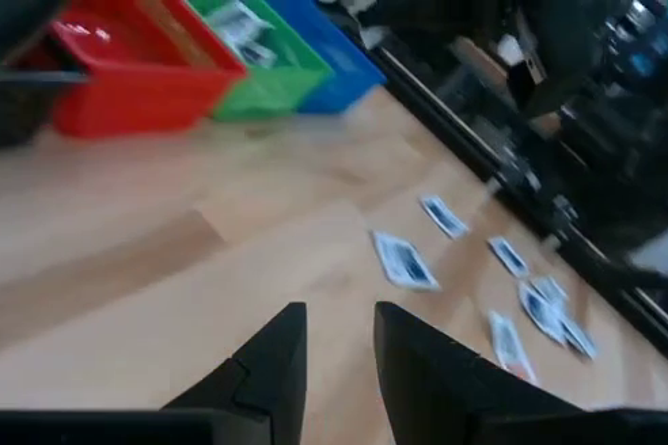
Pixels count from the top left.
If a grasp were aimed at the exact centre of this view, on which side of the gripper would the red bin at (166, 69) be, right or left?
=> Left
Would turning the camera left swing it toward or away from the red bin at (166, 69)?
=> Toward
